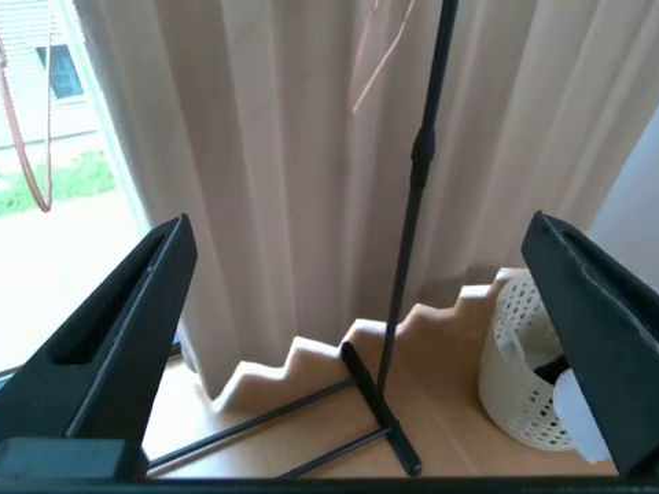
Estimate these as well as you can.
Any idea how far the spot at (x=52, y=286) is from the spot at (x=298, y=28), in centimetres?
88.3
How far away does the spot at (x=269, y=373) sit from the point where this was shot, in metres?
1.328
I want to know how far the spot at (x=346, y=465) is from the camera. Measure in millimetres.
1146
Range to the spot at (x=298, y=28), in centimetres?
72.8
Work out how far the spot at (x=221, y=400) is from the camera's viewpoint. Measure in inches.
49.6
